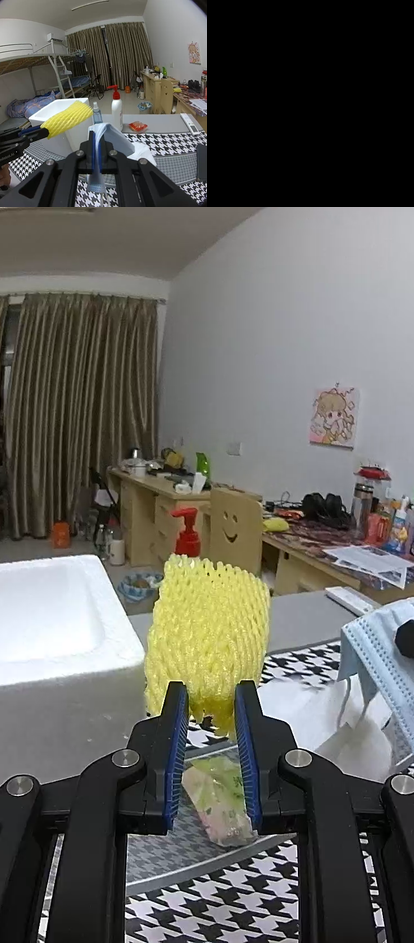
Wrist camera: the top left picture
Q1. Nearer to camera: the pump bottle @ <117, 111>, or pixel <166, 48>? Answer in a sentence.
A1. Comparing the pump bottle @ <117, 111> with pixel <166, 48>, the nearer to the camera is the pump bottle @ <117, 111>.

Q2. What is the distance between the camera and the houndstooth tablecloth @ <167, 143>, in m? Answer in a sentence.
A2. From where the picture was taken, the houndstooth tablecloth @ <167, 143> is about 0.294 metres away.

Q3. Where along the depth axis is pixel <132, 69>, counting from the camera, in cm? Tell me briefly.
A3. Pixel <132, 69> sits 348.6 centimetres from the camera.

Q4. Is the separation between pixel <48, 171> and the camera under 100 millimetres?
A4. Yes.

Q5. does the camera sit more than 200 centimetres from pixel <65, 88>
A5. Yes.

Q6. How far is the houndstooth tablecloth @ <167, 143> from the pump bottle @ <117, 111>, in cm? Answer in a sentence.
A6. The real-world distance between the houndstooth tablecloth @ <167, 143> and the pump bottle @ <117, 111> is approximately 24.3 centimetres.

